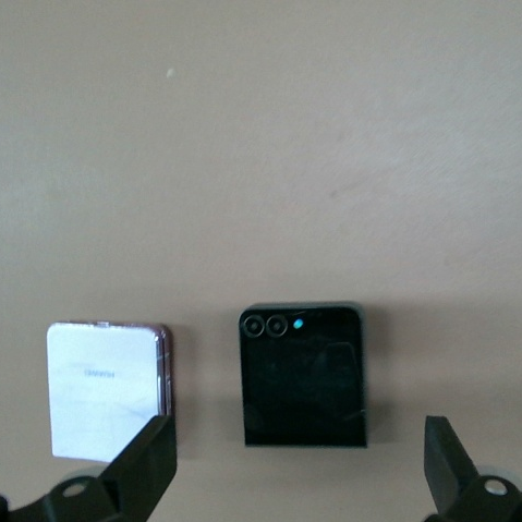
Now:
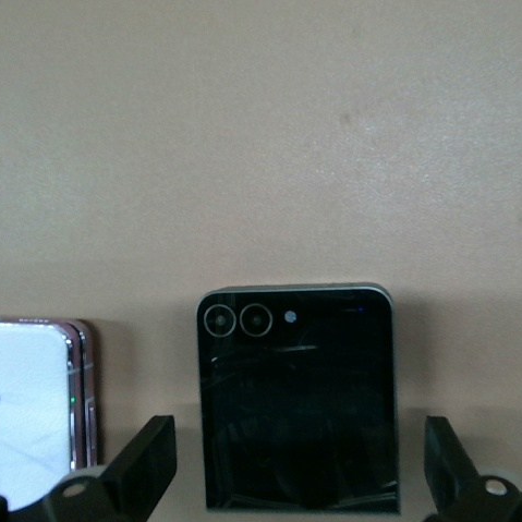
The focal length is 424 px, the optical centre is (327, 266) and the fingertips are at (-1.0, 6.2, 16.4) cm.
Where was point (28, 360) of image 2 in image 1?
[131, 350]
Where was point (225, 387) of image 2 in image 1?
[257, 368]
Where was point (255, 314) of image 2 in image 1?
[276, 322]
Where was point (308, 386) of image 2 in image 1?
[309, 367]
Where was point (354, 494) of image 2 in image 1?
[339, 435]
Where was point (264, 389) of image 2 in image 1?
[281, 369]
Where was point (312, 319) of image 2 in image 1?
[312, 325]
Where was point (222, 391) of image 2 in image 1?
[255, 371]
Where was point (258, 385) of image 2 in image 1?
[278, 367]
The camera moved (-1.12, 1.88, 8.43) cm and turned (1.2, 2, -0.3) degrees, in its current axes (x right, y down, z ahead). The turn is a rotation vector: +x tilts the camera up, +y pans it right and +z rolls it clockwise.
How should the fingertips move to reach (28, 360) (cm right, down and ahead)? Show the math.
Match in image 1: (131, 350)
Lens distortion: small
Without the rotation = (131, 350) rotated by (-1.2, -2, 0.3) degrees = (111, 360)
Disparity in x = 111 − 28 = 83 px
Pixels from centre = 111 − 327 = -216 px
Depth = (focal length × move right − pixels from centre × move ahead) ÷ disparity = (424 × (-1.12) − (-216) × 8.43) ÷ 83 = (-474.88 − (-1820.88)) ÷ 83 = 1346 ÷ 83 = 16.2 cm
Right of the camera ≈ -11.6 cm
Down from the camera ≈ 3.6 cm
Offset = (right, down, depth) − fingertips = (-11.6, 3.6, 16.2) − (-1.0, 6.2, 16.4) = (-10.6, -2.6, -0.2) cm
Between the fingers? no
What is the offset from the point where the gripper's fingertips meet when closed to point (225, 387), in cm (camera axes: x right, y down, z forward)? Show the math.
Match in image 1: (257, 368)
Lens distortion: small
Without the rotation = (257, 368) rotated by (-1.2, -2, 0.3) degrees = (241, 378)
Disparity in x = 241 − 225 = 16 px
Pixels from centre = 241 − 327 = -86 px
Depth = (focal length × move right − pixels from centre × move ahead) ÷ disparity = (424 × (-1.12) − (-86) × 8.43) ÷ 16 = (-474.88 − (-724.98)) ÷ 16 = 250.1 ÷ 16 = 15.6 cm
Right of the camera = (x − centre x) × depth ÷ focal length = (225 − 327) × 15.6 ÷ 424 = -3.8 cm
Down from the camera = (y − centre y) × depth ÷ focal length = (387 − 266) × 15.6 ÷ 424 = 4.5 cm
Offset = (right, down, depth) − fingertips = (-3.8, 4.5, 15.6) − (-1.0, 6.2, 16.4) = (-2.8, -1.7, -0.8) cm
Between the fingers? no
